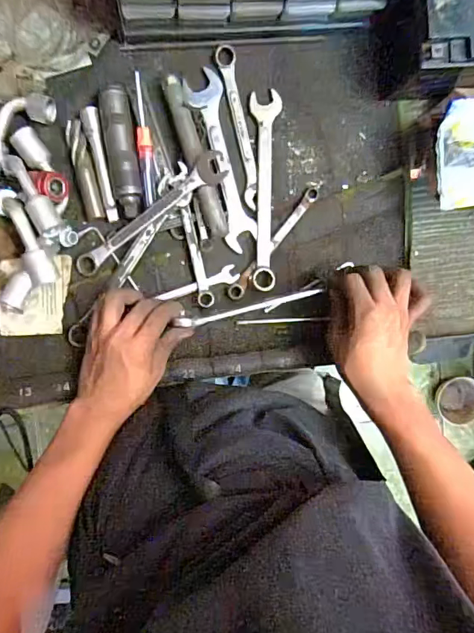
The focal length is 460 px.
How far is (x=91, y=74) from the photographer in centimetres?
50.8

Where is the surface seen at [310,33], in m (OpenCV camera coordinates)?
(0.083, -0.316, 0.529)

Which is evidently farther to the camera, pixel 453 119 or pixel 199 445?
pixel 453 119

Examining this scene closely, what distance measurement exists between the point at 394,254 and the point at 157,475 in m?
0.382

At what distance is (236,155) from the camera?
53.7 cm

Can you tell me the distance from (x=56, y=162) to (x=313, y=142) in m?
0.292

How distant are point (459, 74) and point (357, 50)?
4.59 inches

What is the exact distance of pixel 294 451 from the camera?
416mm

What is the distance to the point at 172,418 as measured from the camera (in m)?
0.437

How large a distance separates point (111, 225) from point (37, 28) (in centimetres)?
20.5

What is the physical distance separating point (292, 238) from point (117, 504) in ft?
1.118

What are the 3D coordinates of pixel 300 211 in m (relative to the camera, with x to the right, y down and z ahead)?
(0.074, -0.122, 0.545)

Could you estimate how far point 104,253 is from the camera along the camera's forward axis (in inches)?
20.28

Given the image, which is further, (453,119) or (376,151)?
(376,151)

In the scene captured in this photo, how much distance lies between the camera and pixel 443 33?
457mm

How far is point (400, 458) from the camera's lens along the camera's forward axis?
1.425 feet

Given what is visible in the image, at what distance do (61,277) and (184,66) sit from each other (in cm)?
26.9

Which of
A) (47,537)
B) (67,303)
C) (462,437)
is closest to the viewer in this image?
(47,537)

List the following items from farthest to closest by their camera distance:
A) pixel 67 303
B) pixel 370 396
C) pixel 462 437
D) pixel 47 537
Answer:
pixel 462 437 > pixel 67 303 > pixel 370 396 > pixel 47 537

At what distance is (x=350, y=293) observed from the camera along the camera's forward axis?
476 millimetres

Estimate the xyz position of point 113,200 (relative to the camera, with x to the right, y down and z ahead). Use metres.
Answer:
(-0.136, -0.128, 0.514)

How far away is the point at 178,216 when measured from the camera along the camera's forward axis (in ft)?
1.719

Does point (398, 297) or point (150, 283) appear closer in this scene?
point (398, 297)
